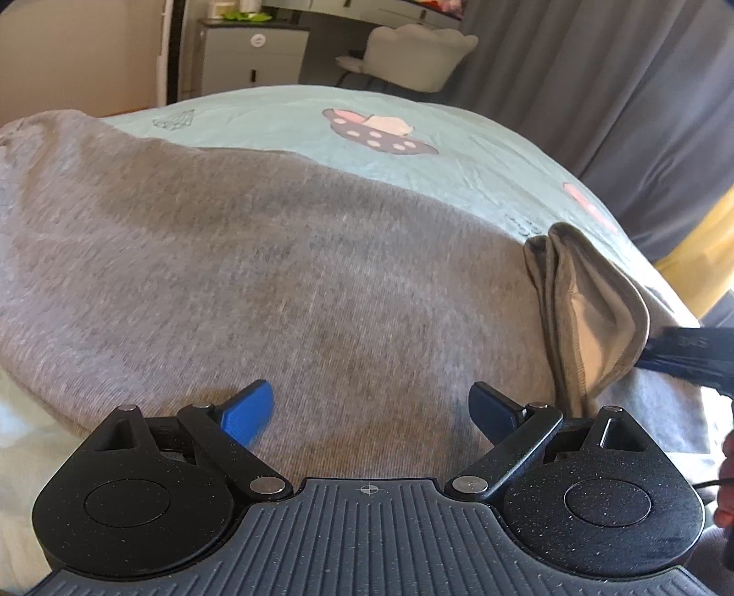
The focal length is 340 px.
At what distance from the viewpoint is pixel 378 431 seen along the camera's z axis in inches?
5.46

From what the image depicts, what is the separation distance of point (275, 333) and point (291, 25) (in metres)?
1.470

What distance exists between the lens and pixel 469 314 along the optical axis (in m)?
0.194

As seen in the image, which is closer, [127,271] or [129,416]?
[129,416]

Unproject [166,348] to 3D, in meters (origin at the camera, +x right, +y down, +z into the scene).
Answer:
(-0.090, 0.020, 0.136)

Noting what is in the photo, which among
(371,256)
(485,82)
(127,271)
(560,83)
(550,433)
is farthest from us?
(485,82)

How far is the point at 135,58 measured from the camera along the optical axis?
108.2 cm

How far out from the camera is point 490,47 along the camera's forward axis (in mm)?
1266

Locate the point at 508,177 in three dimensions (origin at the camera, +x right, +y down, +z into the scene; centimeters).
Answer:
(21.3, -19.0, 47.4)

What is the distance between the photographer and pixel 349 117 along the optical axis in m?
0.443

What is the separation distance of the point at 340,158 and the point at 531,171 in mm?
368

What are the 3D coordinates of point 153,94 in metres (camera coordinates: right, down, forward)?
(-1.087, -1.062, 1.278)

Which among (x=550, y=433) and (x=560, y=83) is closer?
(x=550, y=433)

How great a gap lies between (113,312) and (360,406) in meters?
0.126

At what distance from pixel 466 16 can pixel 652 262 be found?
1470 mm

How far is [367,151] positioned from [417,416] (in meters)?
0.330

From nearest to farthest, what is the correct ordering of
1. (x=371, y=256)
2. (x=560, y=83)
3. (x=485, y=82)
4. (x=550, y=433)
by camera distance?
1. (x=550, y=433)
2. (x=371, y=256)
3. (x=560, y=83)
4. (x=485, y=82)

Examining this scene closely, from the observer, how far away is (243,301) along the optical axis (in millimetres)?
160

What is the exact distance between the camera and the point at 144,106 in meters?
1.302

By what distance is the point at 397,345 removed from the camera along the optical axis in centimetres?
16.5

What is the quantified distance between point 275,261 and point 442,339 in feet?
0.311

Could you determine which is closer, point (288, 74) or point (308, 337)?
point (308, 337)

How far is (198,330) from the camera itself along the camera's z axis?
0.478 feet
